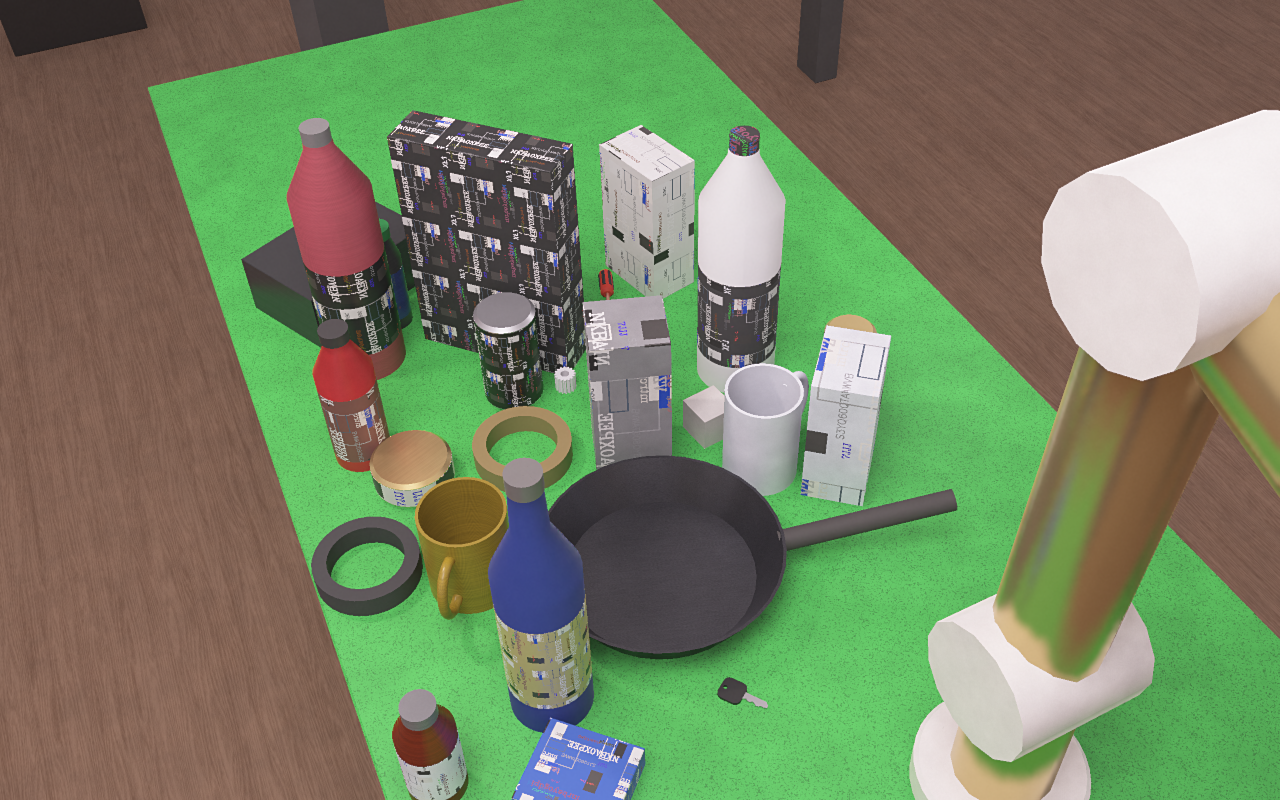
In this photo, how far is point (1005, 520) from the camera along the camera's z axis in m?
1.285

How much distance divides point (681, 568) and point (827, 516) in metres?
0.164

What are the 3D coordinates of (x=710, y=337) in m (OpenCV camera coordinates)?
(0.077, -0.068, 1.382)

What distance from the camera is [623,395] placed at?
125.3cm

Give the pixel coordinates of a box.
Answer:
(490, 228)

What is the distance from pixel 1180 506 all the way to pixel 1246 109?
146.4 cm

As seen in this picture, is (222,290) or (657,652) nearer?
(657,652)

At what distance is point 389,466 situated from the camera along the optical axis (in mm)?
1311

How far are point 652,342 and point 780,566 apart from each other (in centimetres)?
24.4

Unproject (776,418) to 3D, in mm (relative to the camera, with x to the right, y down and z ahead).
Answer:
(133, 18, 1238)

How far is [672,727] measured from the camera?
1126 millimetres

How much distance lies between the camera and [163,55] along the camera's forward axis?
3.649 meters

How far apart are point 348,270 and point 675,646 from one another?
0.524m

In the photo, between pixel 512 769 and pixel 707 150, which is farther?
pixel 707 150

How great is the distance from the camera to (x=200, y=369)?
2.696 metres

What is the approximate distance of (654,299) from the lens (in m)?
1.257

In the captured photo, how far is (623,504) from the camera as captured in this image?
130.3 centimetres
